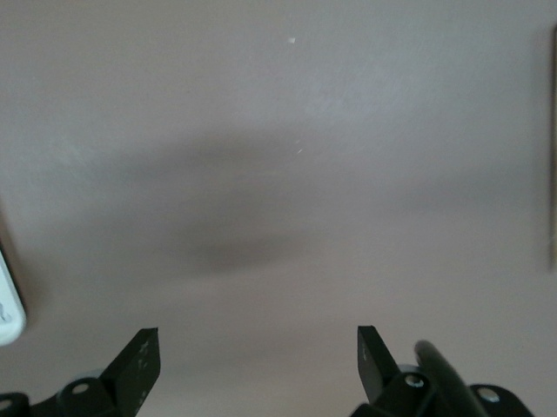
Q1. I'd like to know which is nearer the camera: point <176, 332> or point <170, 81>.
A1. point <170, 81>

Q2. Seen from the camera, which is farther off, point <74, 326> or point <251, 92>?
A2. point <74, 326>

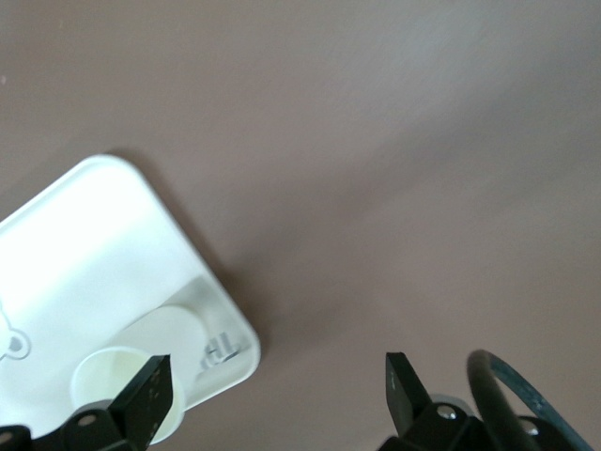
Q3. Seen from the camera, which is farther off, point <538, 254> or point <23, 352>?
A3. point <23, 352>

